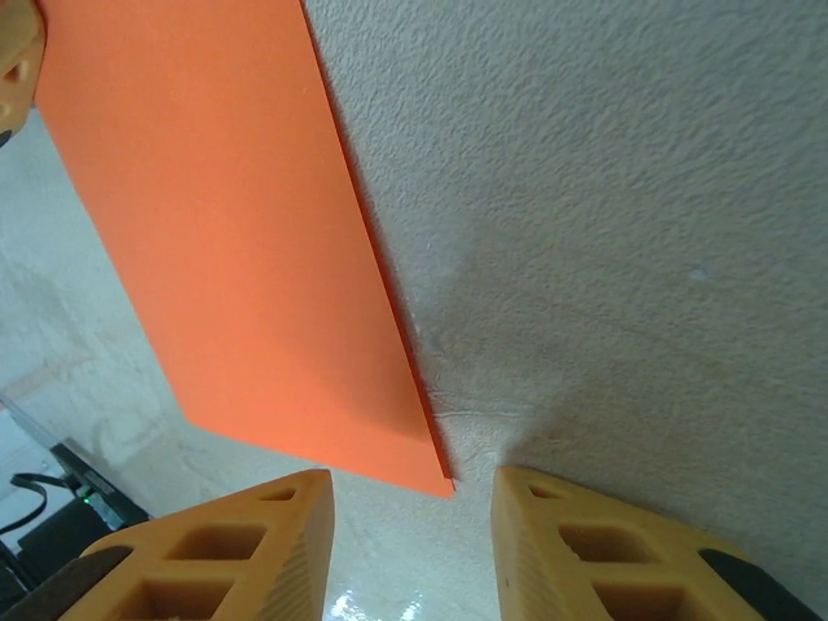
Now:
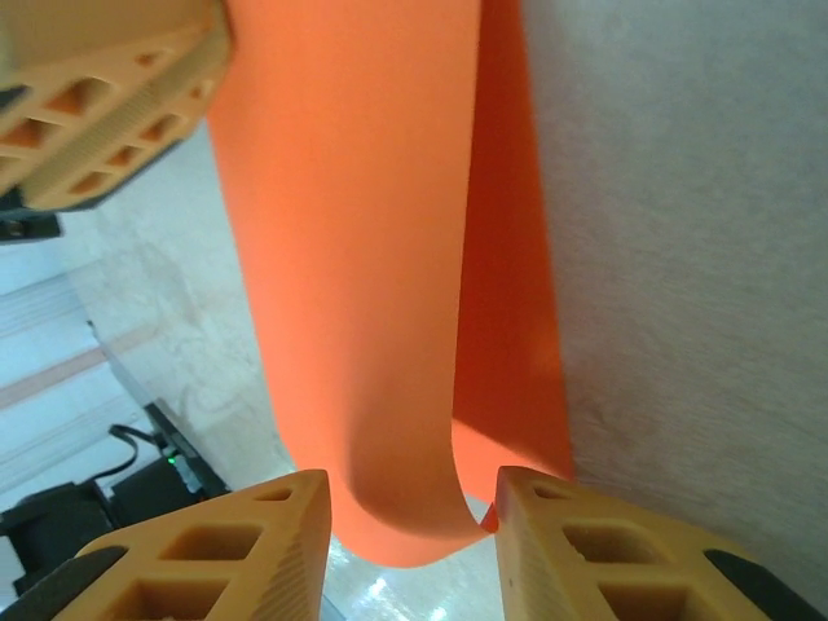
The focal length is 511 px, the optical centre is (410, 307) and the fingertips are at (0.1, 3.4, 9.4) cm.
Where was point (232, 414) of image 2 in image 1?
[149, 443]
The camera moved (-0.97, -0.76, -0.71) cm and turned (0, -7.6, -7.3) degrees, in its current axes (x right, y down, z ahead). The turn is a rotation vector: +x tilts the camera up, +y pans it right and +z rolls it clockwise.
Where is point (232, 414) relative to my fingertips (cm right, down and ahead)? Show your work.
Match in image 1: (149, 443)
Lens distortion: too large to triangulate
Depth by eye ~ 27.6 cm
Right of the camera = (x - centre x) * depth / focal length = (232 - 410) * 27.6 / 511 = -9.6 cm
Down from the camera = (y - centre y) * depth / focal length = (414 - 307) * 27.6 / 511 = 5.8 cm
Offset = (right, down, depth) - fingertips = (-9.6, 5.8, 27.6) - (0.1, 3.4, 9.4) = (-9.7, 2.4, 18.2) cm
Would the fingertips close on that exact spot? no
